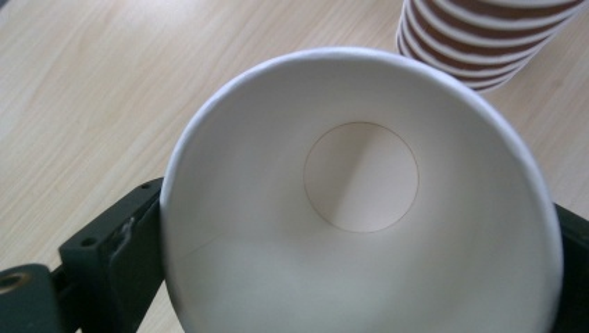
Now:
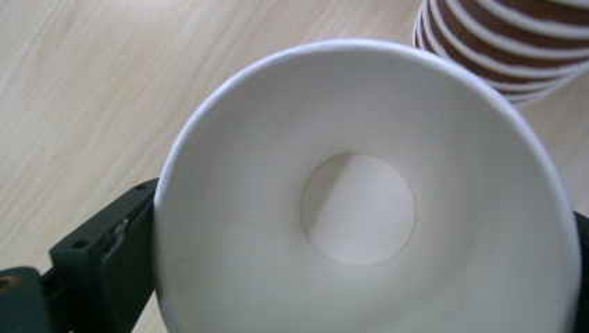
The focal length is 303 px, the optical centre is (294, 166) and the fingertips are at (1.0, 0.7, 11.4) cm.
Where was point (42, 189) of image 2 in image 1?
[76, 154]
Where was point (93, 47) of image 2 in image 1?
[128, 39]
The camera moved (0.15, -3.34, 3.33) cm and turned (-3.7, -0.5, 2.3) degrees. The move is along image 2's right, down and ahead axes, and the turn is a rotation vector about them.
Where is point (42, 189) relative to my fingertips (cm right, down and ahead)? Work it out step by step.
Match in image 1: (76, 154)
Lens distortion: small
Without the rotation = (76, 154) rotated by (3.7, 0.5, -2.3) degrees = (78, 143)
Shift in y = 143 − 189 = -46 px
Pixels from centre = 143 − 166 = -23 px
Depth = (focal length × move down − pixels from centre × move ahead) ÷ shift = (303 × (-3.34) − (-23) × 3.33) ÷ (-46) = (-1012.02 − (-76.59)) ÷ (-46) = -935.43 ÷ (-46) = 20.3 cm
Right of the camera ≈ -17.1 cm
Down from the camera ≈ 1.5 cm
Offset = (right, down, depth) − fingertips = (-17.1, 1.5, 20.3) − (1.0, 0.7, 11.4) = (-18.1, 0.8, 8.9) cm
Between the fingers? no
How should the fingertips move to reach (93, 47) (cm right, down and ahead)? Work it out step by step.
Match in image 1: (128, 39)
Lens distortion: small
Without the rotation = (128, 39) rotated by (3.7, 0.5, -2.3) degrees = (121, 23)
Shift in x = 121 − 93 = 28 px
Pixels from centre = 121 − 294 = -173 px
Depth = (focal length × move right − pixels from centre × move ahead) ÷ shift = (303 × 0.15 − (-173) × 3.33) ÷ 28 = (45.45 − (-576.09)) ÷ 28 = 621.54 ÷ 28 = 22.2 cm
Right of the camera ≈ -14.9 cm
Down from the camera ≈ -8.9 cm
Offset = (right, down, depth) − fingertips = (-14.9, -8.9, 22.2) − (1.0, 0.7, 11.4) = (-15.9, -9.6, 10.8) cm
Between the fingers? no
